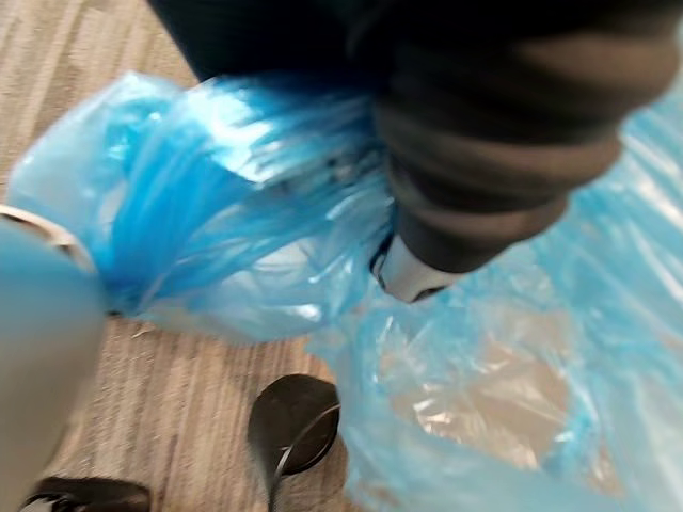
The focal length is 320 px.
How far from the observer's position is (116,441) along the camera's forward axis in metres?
0.48

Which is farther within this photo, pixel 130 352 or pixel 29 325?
pixel 130 352

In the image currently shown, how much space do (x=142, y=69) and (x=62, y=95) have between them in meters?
0.13

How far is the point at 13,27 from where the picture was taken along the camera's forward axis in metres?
0.48

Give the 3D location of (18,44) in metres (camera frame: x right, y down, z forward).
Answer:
(-0.517, -0.341, 0.486)

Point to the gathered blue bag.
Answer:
[223, 212]

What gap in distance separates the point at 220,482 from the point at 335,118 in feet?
2.14

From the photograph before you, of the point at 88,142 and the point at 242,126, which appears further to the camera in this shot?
the point at 88,142

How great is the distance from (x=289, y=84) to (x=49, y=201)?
8.6 centimetres

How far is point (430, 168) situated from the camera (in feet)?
0.20

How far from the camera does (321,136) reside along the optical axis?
0.08m

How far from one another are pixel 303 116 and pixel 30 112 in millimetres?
658

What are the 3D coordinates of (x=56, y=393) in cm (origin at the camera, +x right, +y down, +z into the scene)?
(-11.1, 4.9, 12.1)

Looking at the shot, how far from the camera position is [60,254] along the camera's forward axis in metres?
0.09

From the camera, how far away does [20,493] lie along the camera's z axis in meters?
0.09

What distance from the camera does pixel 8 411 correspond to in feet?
0.25

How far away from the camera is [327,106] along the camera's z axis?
78mm

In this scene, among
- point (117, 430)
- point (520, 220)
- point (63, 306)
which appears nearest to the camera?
point (520, 220)
